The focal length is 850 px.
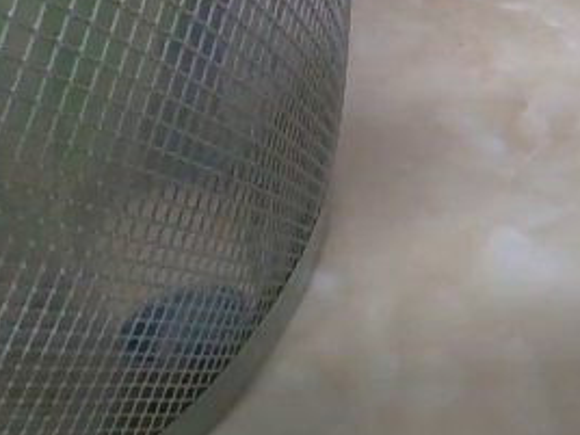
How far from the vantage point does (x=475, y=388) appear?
0.19 meters

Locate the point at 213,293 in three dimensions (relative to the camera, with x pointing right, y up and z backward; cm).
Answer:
(-1.3, -1.3, -15.7)

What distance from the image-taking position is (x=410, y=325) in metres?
0.20

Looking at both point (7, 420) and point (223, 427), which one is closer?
point (7, 420)

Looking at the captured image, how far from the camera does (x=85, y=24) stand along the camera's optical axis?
103 millimetres

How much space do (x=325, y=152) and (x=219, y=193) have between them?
5.2 centimetres

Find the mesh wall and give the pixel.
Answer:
(22, 27)

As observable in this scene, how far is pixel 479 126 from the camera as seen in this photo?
23.6cm

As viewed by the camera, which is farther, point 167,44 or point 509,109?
point 509,109

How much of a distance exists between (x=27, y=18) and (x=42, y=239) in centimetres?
3.3

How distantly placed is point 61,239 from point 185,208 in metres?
0.02

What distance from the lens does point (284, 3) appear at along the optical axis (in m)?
0.13

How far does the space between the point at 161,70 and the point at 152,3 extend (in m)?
0.01

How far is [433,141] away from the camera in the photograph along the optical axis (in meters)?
0.23

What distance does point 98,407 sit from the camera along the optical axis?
0.15 meters

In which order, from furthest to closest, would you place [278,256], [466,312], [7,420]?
1. [466,312]
2. [278,256]
3. [7,420]

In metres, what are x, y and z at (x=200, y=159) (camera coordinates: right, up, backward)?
(-0.013, 0.009, -0.133)

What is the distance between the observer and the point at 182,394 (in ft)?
0.55
